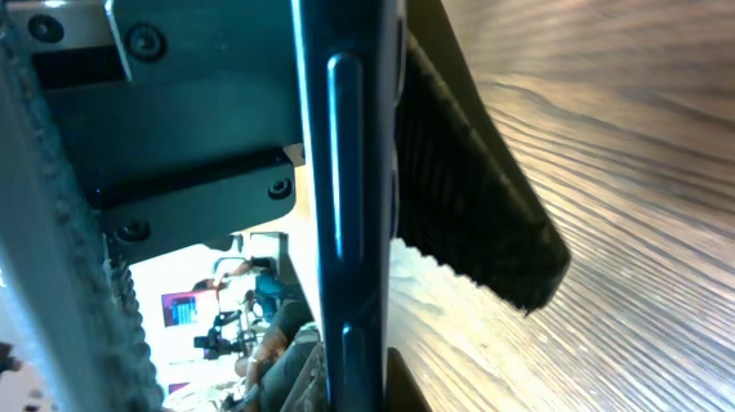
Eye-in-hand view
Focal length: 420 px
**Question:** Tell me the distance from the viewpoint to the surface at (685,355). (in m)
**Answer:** 0.140 m

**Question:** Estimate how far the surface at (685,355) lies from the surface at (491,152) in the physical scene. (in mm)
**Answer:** 126 mm

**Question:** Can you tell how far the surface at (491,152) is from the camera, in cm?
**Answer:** 7.3 cm

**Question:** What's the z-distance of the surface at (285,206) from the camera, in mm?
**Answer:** 125 mm

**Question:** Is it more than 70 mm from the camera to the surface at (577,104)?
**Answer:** yes

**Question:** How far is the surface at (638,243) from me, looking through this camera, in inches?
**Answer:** 6.1 in

